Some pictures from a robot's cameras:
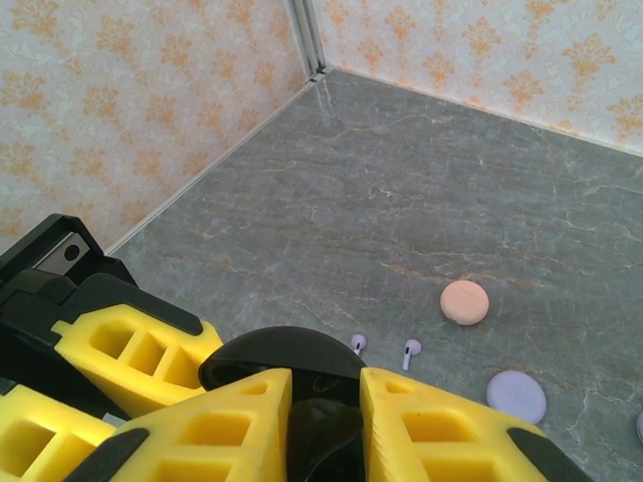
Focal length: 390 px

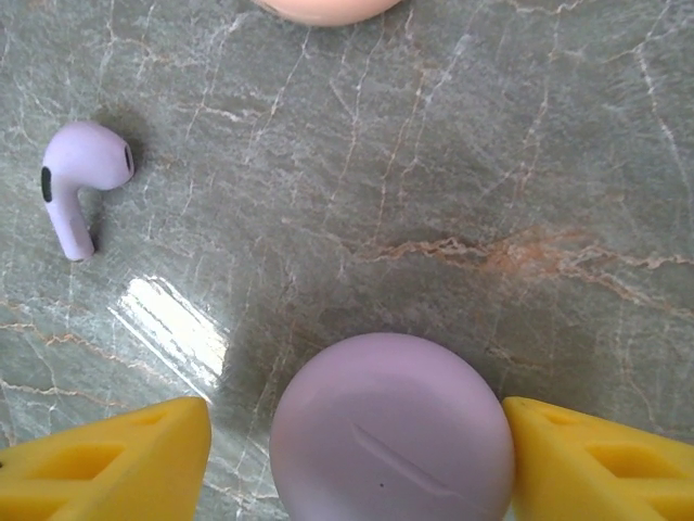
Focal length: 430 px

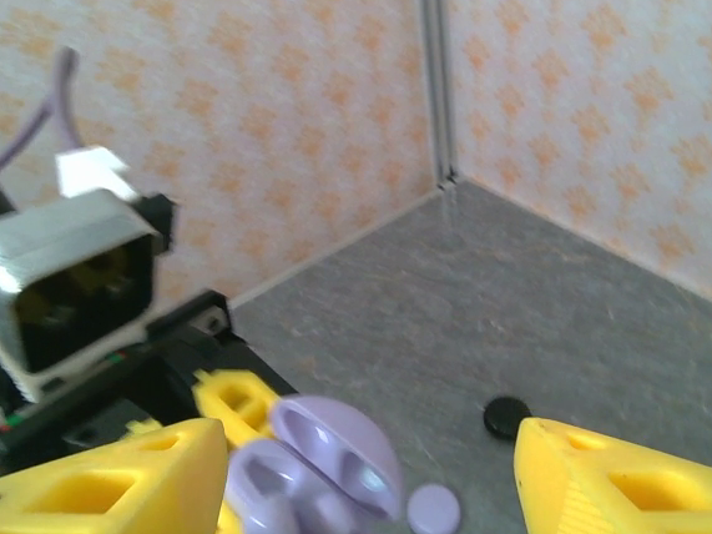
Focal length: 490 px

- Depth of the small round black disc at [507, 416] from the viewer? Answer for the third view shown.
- 50.4 cm.
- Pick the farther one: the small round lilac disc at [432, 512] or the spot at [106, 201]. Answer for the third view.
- The small round lilac disc at [432, 512].
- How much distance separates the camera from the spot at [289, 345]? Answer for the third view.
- 66.5 cm.
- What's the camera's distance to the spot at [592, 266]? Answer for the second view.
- 8.7 cm.
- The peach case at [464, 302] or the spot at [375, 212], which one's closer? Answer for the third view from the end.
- The peach case at [464, 302].
